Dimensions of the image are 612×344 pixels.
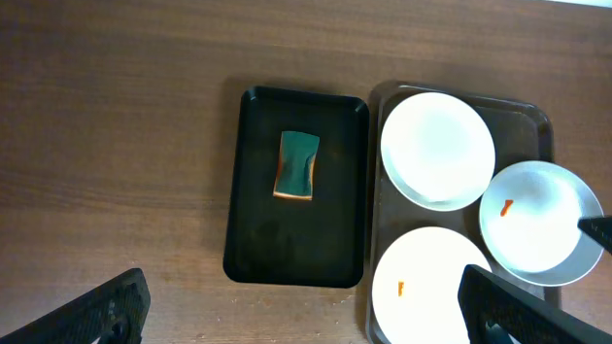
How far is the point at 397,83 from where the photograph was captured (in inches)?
20.75

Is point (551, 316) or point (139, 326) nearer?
point (551, 316)

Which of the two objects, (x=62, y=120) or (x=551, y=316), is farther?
(x=62, y=120)

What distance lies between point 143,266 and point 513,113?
63.8 centimetres

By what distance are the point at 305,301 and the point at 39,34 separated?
0.560 metres

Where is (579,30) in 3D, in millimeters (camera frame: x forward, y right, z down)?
(593, 521, -269)

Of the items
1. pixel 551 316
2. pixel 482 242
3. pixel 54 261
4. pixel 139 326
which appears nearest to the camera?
pixel 551 316

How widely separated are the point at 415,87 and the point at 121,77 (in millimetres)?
463

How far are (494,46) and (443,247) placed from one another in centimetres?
37.7

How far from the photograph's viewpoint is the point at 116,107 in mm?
465

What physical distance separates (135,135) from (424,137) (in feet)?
1.459

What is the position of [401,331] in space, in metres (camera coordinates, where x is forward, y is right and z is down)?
(0.454, 0.139, 0.232)

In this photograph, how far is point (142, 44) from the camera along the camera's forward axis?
1.600 feet

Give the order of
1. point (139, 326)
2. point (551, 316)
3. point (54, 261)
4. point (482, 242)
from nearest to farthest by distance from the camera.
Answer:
1. point (551, 316)
2. point (139, 326)
3. point (54, 261)
4. point (482, 242)

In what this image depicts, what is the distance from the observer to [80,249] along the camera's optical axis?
0.424 metres

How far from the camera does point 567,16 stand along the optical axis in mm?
596

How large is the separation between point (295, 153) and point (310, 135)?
3.6cm

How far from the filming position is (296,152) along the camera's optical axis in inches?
17.97

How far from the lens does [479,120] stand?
20.06 inches

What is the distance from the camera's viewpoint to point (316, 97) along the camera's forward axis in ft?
1.557

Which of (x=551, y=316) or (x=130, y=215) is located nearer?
(x=551, y=316)

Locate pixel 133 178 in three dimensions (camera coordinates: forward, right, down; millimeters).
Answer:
(449, -246, 9)

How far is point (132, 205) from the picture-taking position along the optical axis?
0.442m
